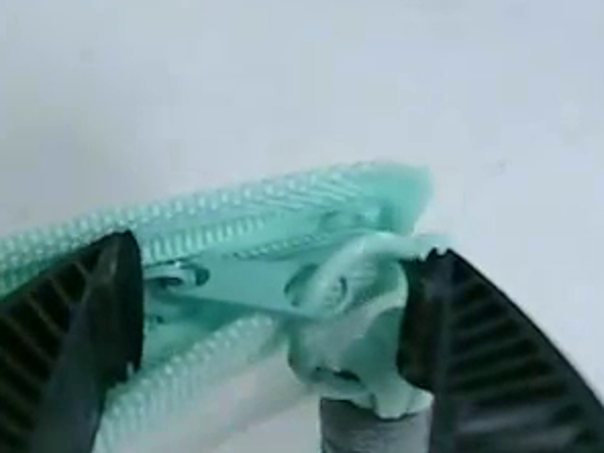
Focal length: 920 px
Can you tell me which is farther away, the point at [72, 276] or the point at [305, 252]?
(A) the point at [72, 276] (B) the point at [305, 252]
B
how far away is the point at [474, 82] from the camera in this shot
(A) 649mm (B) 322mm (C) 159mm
B
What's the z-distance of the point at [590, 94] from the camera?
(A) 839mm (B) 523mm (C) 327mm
C
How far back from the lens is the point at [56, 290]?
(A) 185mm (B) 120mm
B
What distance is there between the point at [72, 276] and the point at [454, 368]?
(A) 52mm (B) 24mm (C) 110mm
A
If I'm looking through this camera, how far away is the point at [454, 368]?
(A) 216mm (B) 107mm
B
